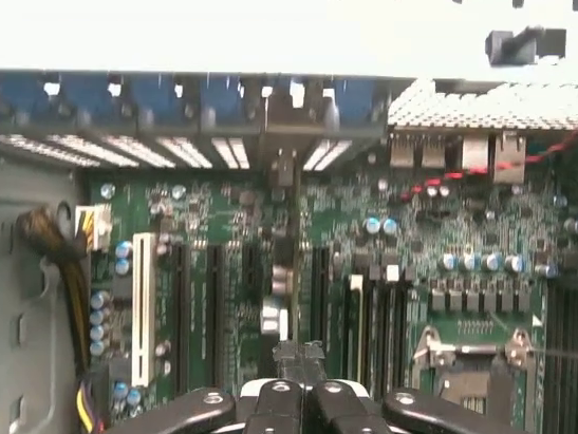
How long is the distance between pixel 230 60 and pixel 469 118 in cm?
14.5

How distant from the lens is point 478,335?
0.25 metres

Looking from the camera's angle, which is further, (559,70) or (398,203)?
(398,203)

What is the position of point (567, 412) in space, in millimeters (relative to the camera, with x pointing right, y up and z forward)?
(170, -119, 253)

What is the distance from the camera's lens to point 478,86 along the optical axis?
0.11 meters

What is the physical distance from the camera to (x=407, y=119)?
0.21 m

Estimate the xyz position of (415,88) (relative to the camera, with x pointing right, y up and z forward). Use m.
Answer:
(0.047, 0.048, 0.158)

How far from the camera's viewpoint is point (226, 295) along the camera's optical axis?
0.804ft

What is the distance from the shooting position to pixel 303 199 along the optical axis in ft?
0.81

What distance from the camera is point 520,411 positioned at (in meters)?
0.25

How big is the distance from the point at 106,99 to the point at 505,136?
197 mm

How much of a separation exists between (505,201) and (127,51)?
0.23 m

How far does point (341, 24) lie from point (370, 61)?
0.036 ft

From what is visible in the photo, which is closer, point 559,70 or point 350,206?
point 559,70

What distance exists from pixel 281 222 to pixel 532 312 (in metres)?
0.16

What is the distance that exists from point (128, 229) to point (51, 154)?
0.07 meters

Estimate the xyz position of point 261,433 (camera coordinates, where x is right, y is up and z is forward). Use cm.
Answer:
(-0.6, -4.5, 8.4)

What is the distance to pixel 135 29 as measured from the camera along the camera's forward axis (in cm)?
9.6

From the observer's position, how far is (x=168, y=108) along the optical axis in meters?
0.13

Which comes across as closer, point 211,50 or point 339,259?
point 211,50

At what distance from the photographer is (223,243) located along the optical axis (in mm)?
244
